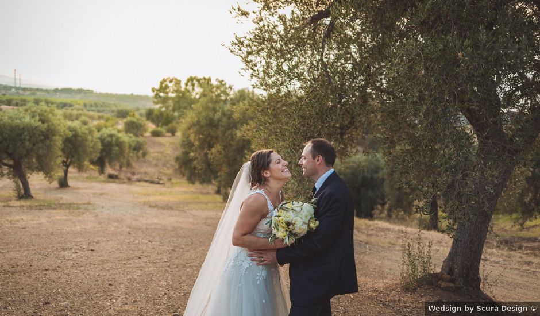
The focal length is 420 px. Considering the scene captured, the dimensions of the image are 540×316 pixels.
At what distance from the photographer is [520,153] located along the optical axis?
269 inches

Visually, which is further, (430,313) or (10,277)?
(10,277)

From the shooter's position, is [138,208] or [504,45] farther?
[138,208]

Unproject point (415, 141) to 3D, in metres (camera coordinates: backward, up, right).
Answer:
(-7.14, 0.28, 2.46)

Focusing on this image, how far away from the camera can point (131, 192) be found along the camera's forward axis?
3950cm

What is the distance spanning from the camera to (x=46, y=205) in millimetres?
25641

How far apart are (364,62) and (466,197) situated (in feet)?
11.0

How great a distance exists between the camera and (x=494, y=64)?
6.20m

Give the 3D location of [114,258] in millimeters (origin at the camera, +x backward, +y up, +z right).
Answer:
(-12938, -3078, -4772)

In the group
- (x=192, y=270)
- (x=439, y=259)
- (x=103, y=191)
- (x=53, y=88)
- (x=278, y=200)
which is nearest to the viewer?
(x=278, y=200)

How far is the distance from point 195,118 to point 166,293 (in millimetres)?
21273

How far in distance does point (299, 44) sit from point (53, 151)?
24.5m

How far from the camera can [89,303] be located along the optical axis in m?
8.37

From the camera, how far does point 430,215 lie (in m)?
6.36

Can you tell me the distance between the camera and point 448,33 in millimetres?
7137

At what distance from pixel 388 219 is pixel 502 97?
2536 centimetres

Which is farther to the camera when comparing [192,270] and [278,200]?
[192,270]

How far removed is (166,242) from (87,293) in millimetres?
7227

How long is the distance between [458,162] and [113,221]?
18.8 metres

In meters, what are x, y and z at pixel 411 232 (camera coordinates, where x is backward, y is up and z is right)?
(-20.56, -3.66, 6.88)

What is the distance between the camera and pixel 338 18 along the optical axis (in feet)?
26.0

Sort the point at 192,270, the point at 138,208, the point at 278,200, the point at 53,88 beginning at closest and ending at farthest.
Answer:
1. the point at 278,200
2. the point at 192,270
3. the point at 138,208
4. the point at 53,88

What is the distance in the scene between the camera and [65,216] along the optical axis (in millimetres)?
21531
